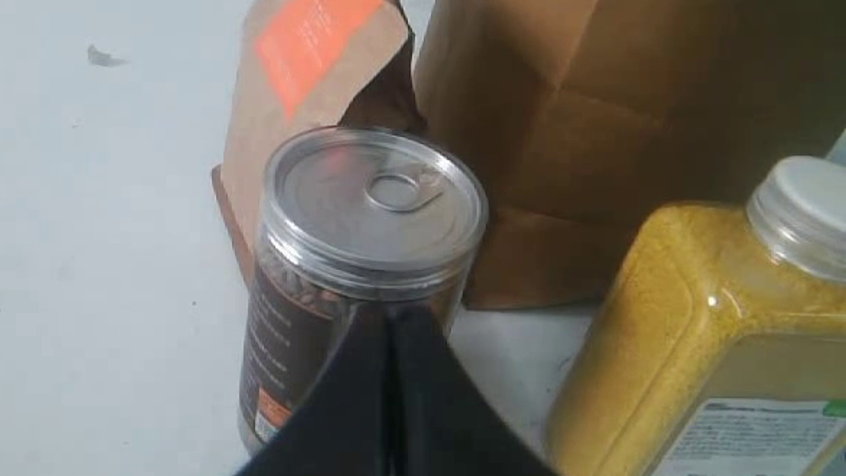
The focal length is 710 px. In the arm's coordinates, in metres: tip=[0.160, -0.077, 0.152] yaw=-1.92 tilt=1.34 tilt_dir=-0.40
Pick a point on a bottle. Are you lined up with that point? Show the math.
Bottle: pixel (699, 407)
Spot straight below the gripper: below the picture
Offset right in the picture ≈ 0.113 m
Offset up in the picture ≈ 0.060 m
Picture right, in the arm's axes = (cos(yaw), sin(yaw)) = (cos(-1.92), sin(-1.92)) = (-0.342, -0.940)
Picture up, in the arm's axes = (-sin(yaw), cos(yaw)) = (0.940, -0.342)
Move = offset right × picture right + offset up × picture up = 0.113 × (-0.342, -0.940) + 0.060 × (0.940, -0.342) = (0.018, -0.127) m
Target = tip + move = (0.160, -0.077) + (0.018, -0.127) = (0.178, -0.204) m
Length of the move = √(0.018² + (-0.127)²) = 0.128 m
Lined up (within 0.02 m)? 0.128 ≥ 0.02, so no
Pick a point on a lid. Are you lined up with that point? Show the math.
Lid: pixel (796, 212)
Spot straight below the gripper: below the picture
Offset right in the picture ≈ 0.121 m
Offset up in the picture ≈ 0.081 m
Picture right, in the arm's axes = (cos(yaw), sin(yaw)) = (cos(-1.92), sin(-1.92)) = (-0.342, -0.940)
Picture up, in the arm's axes = (-sin(yaw), cos(yaw)) = (0.940, -0.342)
Move = offset right × picture right + offset up × picture up = 0.121 × (-0.342, -0.940) + 0.081 × (0.940, -0.342) = (0.035, -0.141) m
Target = tip + move = (0.160, -0.077) + (0.035, -0.141) = (0.195, -0.218) m
Length of the move = √(0.035² + (-0.141)²) = 0.145 m
Lined up (within 0.02 m)? 0.145 ≥ 0.02, so no
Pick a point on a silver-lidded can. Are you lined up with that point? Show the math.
Silver-lidded can: pixel (373, 215)
Spot straight below the gripper: below the picture
Offset right in the picture ≈ 0.005 m
Offset up in the picture ≈ 0.093 m
Picture right, in the arm's axes = (cos(yaw), sin(yaw)) = (cos(-1.92), sin(-1.92)) = (-0.342, -0.940)
Picture up, in the arm's axes = (-sin(yaw), cos(yaw)) = (0.940, -0.342)
Move = offset right × picture right + offset up × picture up = 0.005 × (-0.342, -0.940) + 0.093 × (0.940, -0.342) = (0.086, -0.037) m
Target = tip + move = (0.160, -0.077) + (0.086, -0.037) = (0.246, -0.114) m
Length of the move = √(0.086² + (-0.037)²) = 0.094 m
Lined up (within 0.02 m)? 0.094 ≥ 0.02, so no
